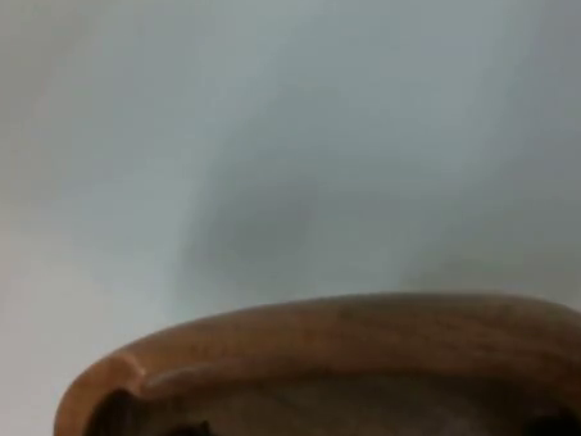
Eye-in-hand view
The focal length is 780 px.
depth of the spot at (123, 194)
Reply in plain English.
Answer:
Close to 20.6 cm.
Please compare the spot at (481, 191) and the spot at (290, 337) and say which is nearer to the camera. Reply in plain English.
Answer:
That's the spot at (290, 337).
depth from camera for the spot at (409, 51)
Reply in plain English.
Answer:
It's 19.6 cm away.
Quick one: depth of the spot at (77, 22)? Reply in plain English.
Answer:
Roughly 21.3 cm.
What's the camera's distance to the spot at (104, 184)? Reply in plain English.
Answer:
20.7 cm.
